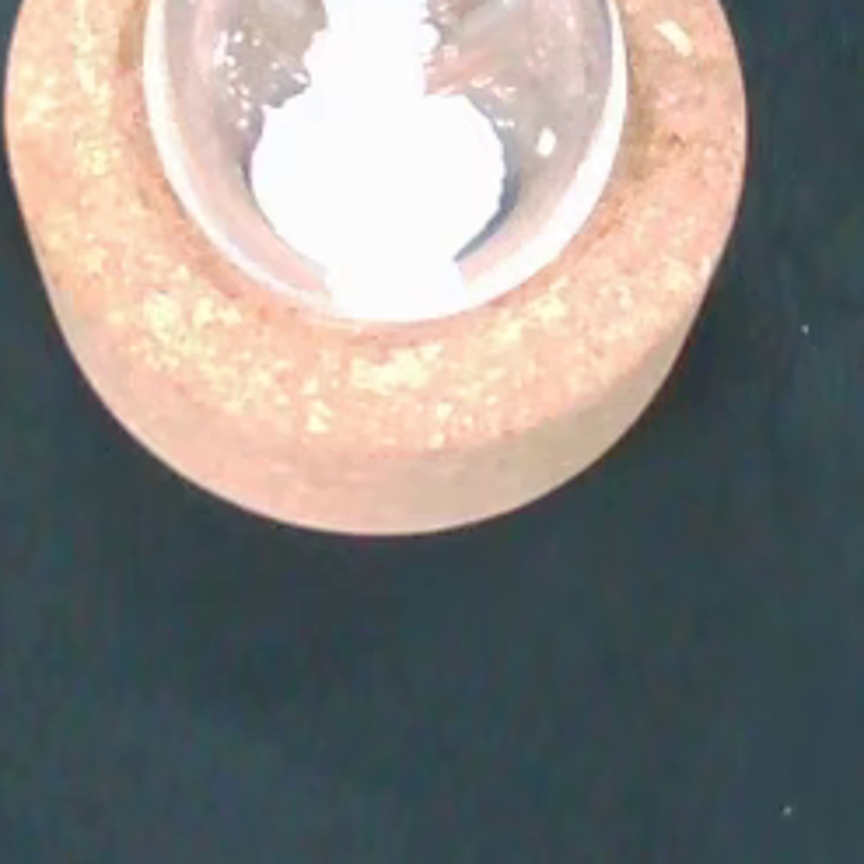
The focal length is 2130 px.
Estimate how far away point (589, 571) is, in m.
0.25
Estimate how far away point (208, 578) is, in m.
0.24
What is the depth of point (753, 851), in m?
0.24
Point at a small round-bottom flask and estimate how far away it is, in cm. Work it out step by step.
Position in the image: (386, 71)
Opposite edges: (148, 26), (617, 26)
Size in pixels = 617 - 148 = 469 px
Real size ~ 4.9 cm
Depth = focal length * real size / size in pixels = 2130 * 4.9 / 469 = 22.3 cm
